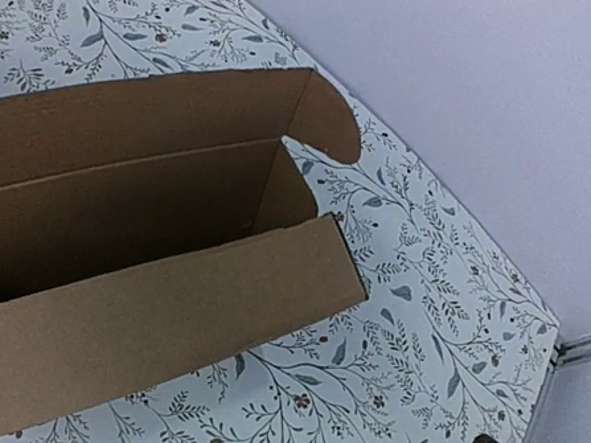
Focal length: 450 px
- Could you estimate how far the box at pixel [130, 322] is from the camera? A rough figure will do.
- 20 cm
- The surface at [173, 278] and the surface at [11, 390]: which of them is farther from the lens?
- the surface at [173, 278]
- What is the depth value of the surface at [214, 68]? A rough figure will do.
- 54 cm
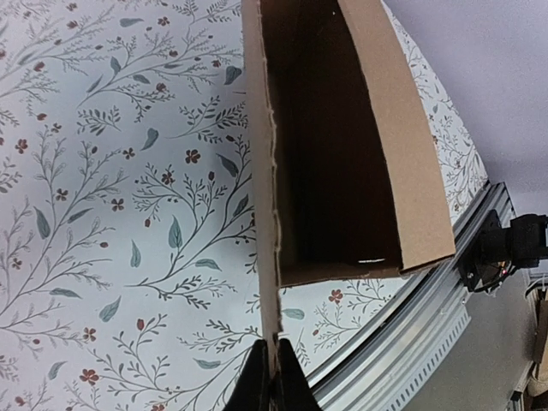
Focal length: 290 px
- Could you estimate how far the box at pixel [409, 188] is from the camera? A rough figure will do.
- 15 cm
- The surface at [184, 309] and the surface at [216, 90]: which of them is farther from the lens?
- the surface at [216, 90]
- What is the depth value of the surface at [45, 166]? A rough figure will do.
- 24 cm
